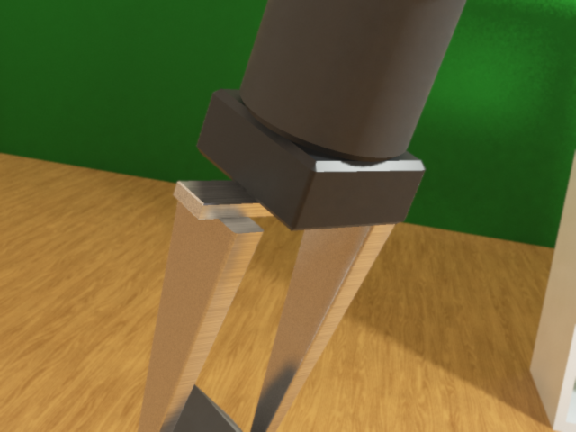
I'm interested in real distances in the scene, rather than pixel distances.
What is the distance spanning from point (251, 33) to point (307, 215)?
2.862 meters

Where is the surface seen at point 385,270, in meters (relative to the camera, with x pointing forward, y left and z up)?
(2.489, -0.239, -0.133)

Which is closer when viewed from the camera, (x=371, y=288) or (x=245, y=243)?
(x=245, y=243)

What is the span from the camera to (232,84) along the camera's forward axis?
316.0cm

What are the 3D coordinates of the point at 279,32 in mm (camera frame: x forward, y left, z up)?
(319, 3, 57)

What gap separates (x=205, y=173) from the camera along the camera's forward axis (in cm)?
321.7

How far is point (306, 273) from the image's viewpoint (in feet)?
1.300

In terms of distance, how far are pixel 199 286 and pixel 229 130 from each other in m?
0.054

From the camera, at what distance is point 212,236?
33.5 cm

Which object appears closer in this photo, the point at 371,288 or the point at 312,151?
the point at 312,151

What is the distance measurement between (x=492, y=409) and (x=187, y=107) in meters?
1.806

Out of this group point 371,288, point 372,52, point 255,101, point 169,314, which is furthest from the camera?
point 371,288

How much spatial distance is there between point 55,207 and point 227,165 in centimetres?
233.8

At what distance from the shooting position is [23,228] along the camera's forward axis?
7.680 ft

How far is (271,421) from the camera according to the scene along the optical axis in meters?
0.416

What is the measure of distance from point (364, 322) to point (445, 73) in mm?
1292

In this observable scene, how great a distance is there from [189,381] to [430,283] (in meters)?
2.096

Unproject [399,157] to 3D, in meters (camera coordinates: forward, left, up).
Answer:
(0.345, -0.038, 0.020)

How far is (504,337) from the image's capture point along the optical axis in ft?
6.753

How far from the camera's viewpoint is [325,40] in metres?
0.309

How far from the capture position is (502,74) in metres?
3.064

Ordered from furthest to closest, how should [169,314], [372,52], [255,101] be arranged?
[169,314]
[255,101]
[372,52]

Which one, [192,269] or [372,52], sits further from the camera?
[192,269]
